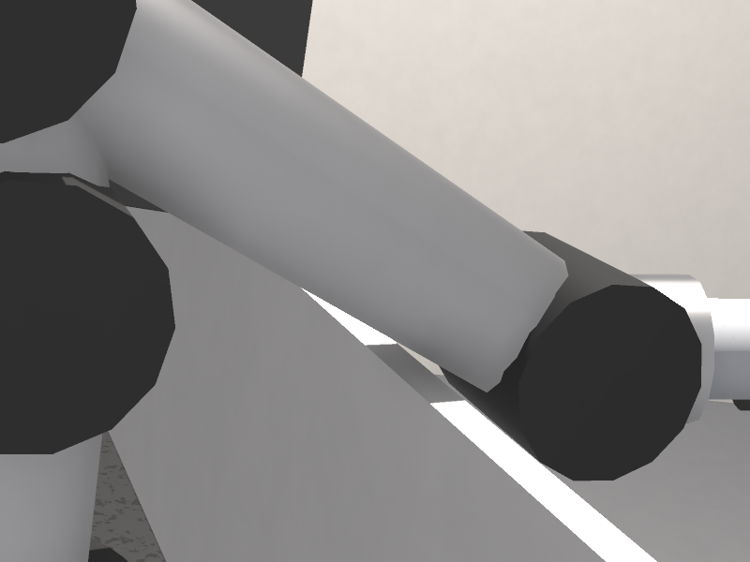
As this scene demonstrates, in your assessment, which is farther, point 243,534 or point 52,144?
point 243,534

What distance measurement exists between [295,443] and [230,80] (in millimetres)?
294

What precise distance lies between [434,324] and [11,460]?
0.647 ft

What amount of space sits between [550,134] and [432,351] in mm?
3508

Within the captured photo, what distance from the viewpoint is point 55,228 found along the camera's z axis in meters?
0.432

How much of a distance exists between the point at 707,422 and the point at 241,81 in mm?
3847

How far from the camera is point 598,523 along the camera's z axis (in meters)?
0.452

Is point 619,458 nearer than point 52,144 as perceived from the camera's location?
No

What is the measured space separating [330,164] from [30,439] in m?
0.161

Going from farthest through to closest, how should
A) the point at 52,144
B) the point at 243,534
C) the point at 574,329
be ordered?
the point at 243,534 → the point at 574,329 → the point at 52,144

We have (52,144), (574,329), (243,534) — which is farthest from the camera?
(243,534)

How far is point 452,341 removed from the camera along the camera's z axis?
0.576 metres

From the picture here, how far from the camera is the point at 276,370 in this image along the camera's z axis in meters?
0.755

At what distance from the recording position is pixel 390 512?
0.587 metres

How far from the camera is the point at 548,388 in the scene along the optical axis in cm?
58.9

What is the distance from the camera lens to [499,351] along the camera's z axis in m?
0.585

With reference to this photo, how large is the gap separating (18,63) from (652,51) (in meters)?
3.789

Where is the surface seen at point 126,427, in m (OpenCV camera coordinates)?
(-0.230, 0.136, 1.145)

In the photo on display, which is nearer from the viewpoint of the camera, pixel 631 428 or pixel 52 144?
pixel 52 144

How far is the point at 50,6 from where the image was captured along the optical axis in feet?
1.348

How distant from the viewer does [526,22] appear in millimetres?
3905

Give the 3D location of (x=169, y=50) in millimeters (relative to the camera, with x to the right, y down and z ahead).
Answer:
(-76, -86, 460)

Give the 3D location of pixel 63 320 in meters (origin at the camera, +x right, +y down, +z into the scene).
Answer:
(-0.111, 0.014, 0.441)
